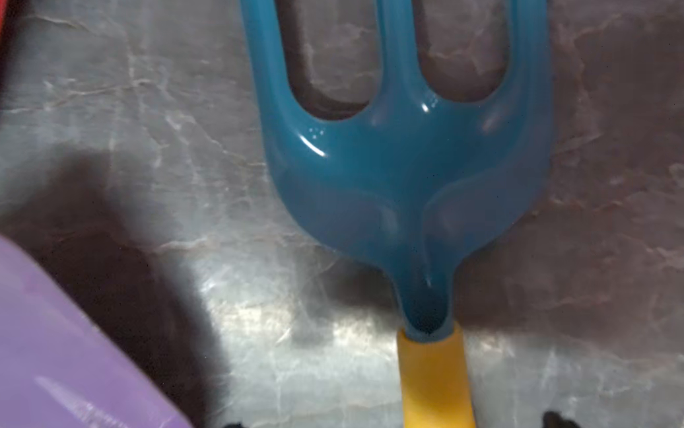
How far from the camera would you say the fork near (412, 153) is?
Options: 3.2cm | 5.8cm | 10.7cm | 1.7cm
10.7cm

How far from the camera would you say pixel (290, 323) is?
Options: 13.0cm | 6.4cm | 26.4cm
13.0cm

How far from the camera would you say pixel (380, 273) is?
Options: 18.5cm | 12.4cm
12.4cm

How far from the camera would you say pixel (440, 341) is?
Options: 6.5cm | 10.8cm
10.8cm

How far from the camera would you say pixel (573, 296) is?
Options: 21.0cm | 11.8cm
11.8cm

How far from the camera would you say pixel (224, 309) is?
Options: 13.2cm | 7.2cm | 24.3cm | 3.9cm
13.2cm

